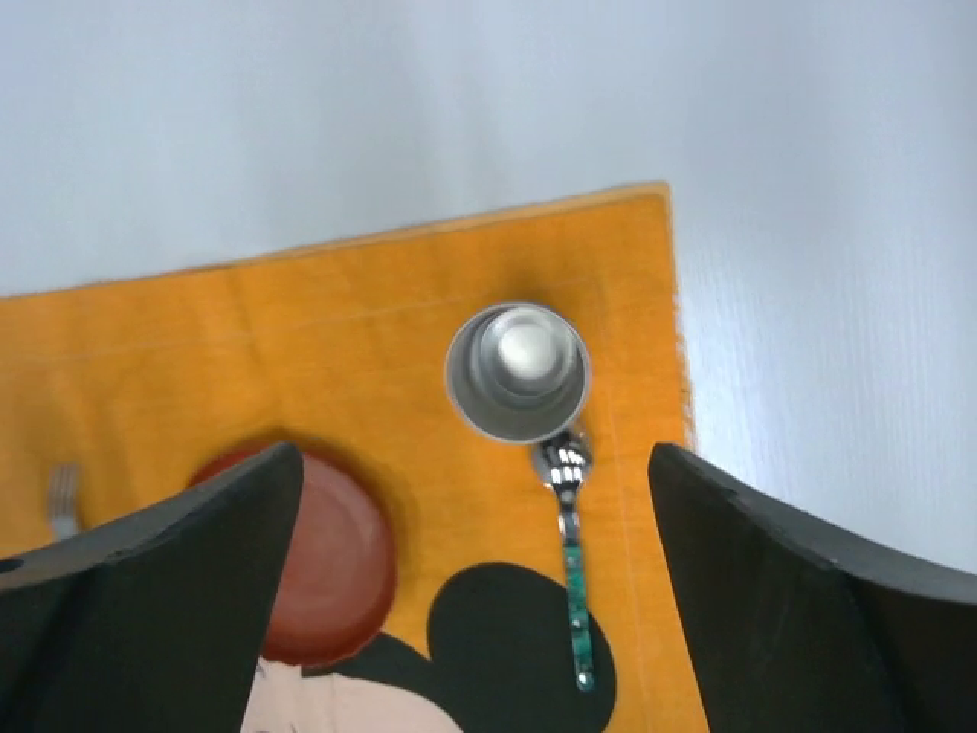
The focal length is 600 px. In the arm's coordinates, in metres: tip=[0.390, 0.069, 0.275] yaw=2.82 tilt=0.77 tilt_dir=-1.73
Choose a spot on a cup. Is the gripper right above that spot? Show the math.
Cup: pixel (515, 373)
Going straight down, the gripper lands at: (534, 360)
Offset right in the image: about -0.012 m
Offset up in the image: about -0.008 m
Image right, in the arm's axes = (cos(yaw), sin(yaw)) = (cos(2.82), sin(2.82)) = (-0.949, 0.316)
Image up, in the arm's axes = (-sin(yaw), cos(yaw)) = (-0.316, -0.949)
Move = offset right * image right + offset up * image up = -0.012 * (-0.949, 0.316) + (-0.008) * (-0.316, -0.949) = (0.014, 0.004) m
Goal = tip + move = (0.390, 0.069) + (0.014, 0.004) = (0.404, 0.073) m
Distance to move = sqrt(0.014^2 + 0.004^2) = 0.015 m
Lined up (within 0.02 m)? 0.015 < 0.02, so yes
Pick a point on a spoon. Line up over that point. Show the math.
Spoon: pixel (573, 573)
Going straight down, the gripper lands at: (534, 360)
Offset right in the image: about 0.029 m
Offset up in the image: about -0.150 m
Image right, in the arm's axes = (cos(yaw), sin(yaw)) = (cos(2.82), sin(2.82)) = (-0.949, 0.316)
Image up, in the arm's axes = (-sin(yaw), cos(yaw)) = (-0.316, -0.949)
Move = offset right * image right + offset up * image up = 0.029 * (-0.949, 0.316) + (-0.150) * (-0.316, -0.949) = (0.020, 0.152) m
Goal = tip + move = (0.390, 0.069) + (0.020, 0.152) = (0.410, 0.221) m
Distance to move = sqrt(0.020^2 + 0.152^2) = 0.153 m
Lined up to begin with (within 0.02 m)? 0.153 >= 0.02, so no
